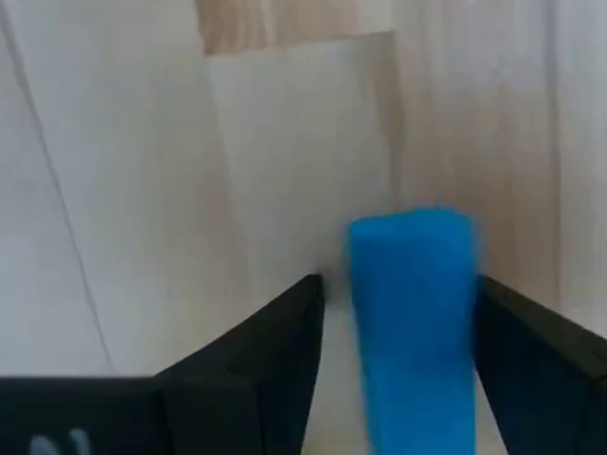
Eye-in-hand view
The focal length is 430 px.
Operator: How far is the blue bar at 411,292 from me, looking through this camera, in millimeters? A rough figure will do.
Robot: 90 mm
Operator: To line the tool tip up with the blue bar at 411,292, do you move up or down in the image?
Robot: up
